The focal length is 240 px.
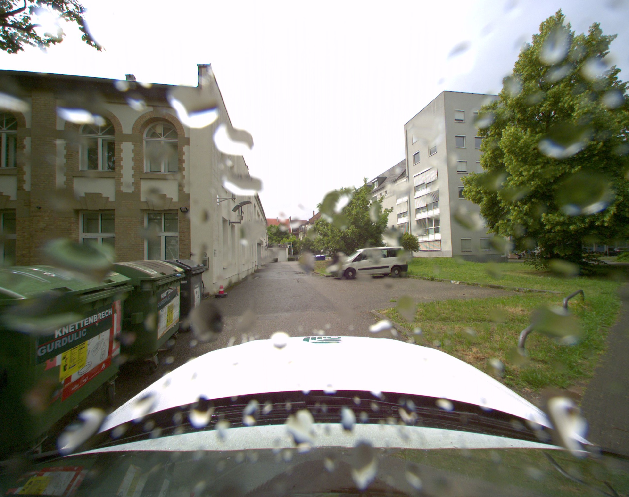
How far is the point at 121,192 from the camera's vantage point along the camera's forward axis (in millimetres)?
8552

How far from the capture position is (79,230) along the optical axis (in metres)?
8.50

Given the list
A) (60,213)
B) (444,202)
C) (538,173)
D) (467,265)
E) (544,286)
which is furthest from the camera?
(444,202)

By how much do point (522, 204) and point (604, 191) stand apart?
2.63 meters

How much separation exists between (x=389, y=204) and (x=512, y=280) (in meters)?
31.2

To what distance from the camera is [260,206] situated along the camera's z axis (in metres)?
32.8

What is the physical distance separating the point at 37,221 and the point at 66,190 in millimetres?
1337

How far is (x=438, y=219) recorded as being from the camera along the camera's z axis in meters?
31.3

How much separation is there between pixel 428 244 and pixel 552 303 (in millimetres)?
26985

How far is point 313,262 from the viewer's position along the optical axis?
24569mm

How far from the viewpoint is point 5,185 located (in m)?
8.00

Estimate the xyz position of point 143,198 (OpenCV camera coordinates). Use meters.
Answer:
(-6.48, -1.76, 8.70)

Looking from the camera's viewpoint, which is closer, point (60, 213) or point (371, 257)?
point (60, 213)

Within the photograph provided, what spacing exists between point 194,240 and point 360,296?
21.0ft

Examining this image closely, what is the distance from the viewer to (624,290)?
7518 millimetres

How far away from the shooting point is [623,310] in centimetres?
513

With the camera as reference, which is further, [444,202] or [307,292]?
[444,202]

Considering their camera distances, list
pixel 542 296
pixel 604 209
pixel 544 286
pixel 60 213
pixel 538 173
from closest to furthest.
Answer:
pixel 542 296 → pixel 544 286 → pixel 60 213 → pixel 604 209 → pixel 538 173

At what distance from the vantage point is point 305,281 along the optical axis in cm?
1290

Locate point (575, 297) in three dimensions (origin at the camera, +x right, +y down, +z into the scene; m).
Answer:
(6.45, 1.24, 5.91)

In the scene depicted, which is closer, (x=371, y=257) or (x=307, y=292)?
(x=307, y=292)

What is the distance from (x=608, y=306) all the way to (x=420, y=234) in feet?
92.9

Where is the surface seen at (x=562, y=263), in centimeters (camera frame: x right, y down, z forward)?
(1315, 88, 1272)
